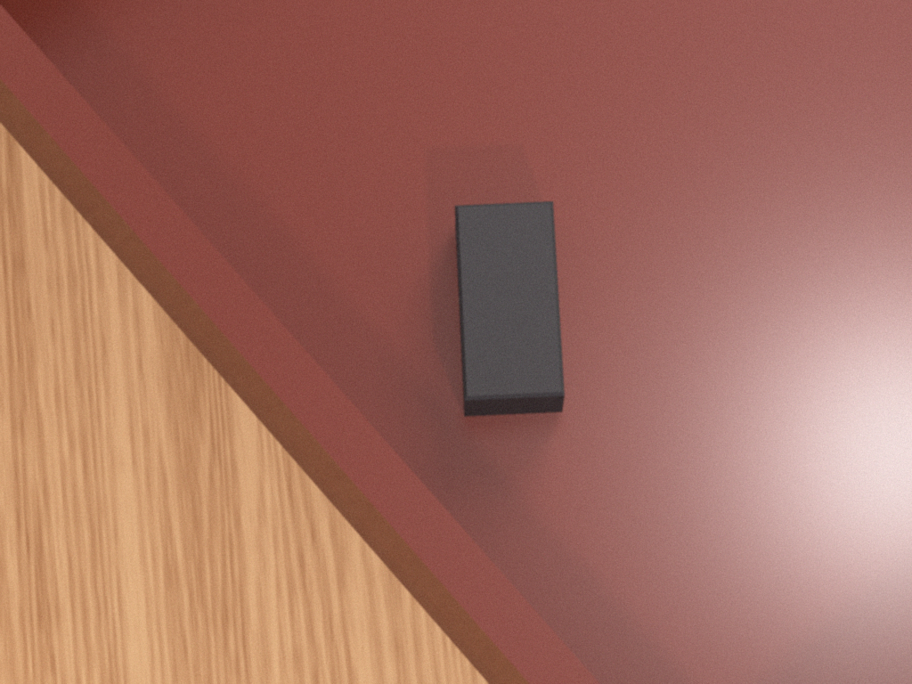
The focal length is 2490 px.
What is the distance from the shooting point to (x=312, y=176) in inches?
28.20

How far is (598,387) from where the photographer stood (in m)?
0.698

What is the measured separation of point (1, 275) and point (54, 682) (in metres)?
0.118

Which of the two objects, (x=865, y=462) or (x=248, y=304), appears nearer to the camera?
(x=248, y=304)

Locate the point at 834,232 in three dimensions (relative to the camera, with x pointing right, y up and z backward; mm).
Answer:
(108, 31, -711)

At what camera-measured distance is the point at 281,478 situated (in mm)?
695

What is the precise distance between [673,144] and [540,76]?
0.144ft

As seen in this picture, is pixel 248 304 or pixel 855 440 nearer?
pixel 248 304

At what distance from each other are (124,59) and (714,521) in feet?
0.714

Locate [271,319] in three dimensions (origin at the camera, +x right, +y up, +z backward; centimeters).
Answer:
(-4.7, 0.6, -62.9)

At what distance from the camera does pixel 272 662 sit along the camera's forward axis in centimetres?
68.1

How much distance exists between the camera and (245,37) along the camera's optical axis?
2.390 ft

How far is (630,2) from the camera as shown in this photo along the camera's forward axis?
73.1cm

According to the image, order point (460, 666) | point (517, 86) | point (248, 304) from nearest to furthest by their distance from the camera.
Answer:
point (248, 304) → point (460, 666) → point (517, 86)

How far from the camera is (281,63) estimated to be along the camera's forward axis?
0.726 metres

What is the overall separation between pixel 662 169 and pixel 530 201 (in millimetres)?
39

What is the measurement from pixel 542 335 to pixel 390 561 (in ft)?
0.245

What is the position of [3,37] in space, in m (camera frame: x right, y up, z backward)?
(-0.119, 0.080, -0.651)

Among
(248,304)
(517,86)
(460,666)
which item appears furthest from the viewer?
(517,86)

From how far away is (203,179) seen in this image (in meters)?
0.716

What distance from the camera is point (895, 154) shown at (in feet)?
2.353

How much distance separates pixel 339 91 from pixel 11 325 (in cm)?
11.6
